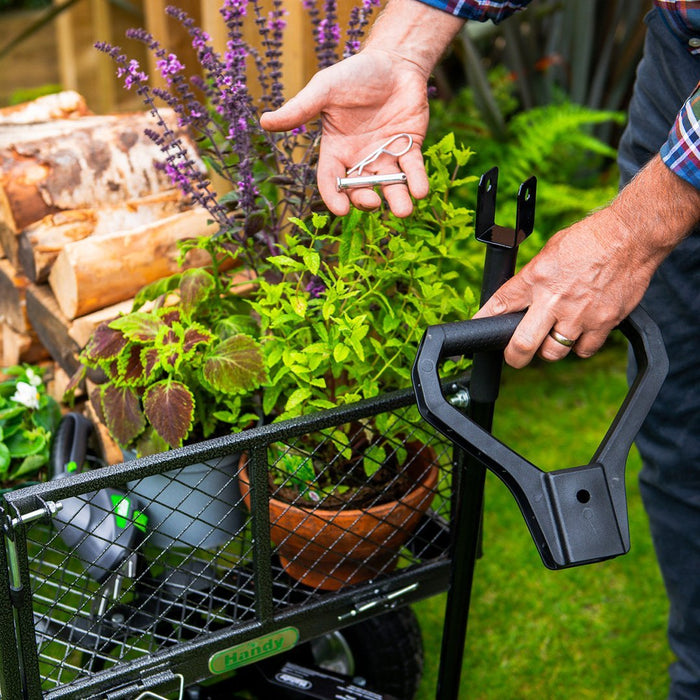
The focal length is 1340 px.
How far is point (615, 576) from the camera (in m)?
2.29
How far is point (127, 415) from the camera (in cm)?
157.2
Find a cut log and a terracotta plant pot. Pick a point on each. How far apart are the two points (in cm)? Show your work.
Cut log: pixel (85, 226), depth: about 197.0 cm
Terracotta plant pot: pixel (347, 531), depth: about 151.8 cm
Gap across the image: about 54.8 cm
Depth gap = 197.0 - 151.8 = 45.2 cm
Total distance = sqrt(gap across the image^2 + depth gap^2) = sqrt(54.8^2 + 45.2^2) = 71.0 cm
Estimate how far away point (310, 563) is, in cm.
158.0
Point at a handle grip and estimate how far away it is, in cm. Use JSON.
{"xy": [564, 493], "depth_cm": 126.8}
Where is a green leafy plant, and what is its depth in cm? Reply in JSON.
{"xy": [361, 317], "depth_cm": 147.3}
